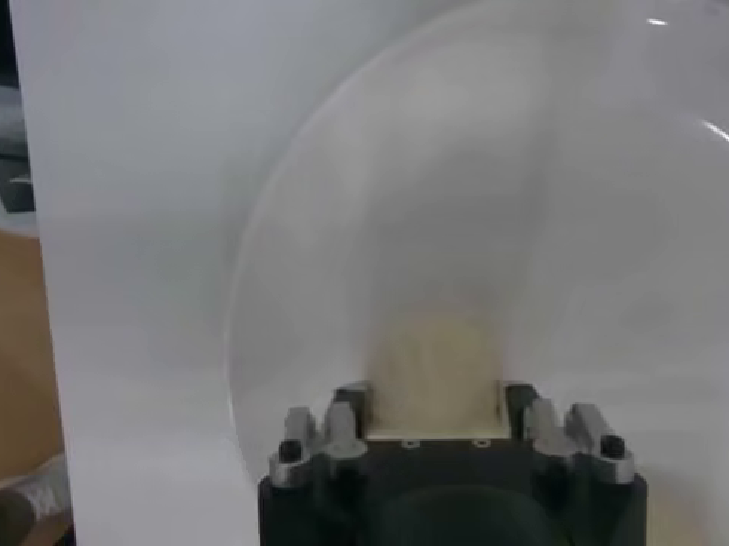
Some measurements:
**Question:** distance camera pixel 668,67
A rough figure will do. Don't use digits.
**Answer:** One hundred ninety-seven millimetres

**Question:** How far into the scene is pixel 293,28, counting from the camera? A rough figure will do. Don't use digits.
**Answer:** Two hundred thirty-two millimetres

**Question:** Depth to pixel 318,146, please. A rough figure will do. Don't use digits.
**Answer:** Two hundred fifteen millimetres

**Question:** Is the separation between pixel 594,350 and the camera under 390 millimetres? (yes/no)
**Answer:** Yes

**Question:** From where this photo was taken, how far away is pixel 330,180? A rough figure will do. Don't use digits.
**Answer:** Two hundred nineteen millimetres

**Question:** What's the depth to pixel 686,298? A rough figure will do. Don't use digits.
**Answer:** Two hundred nine millimetres

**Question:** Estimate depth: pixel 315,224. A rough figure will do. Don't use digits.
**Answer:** Two hundred twenty-two millimetres

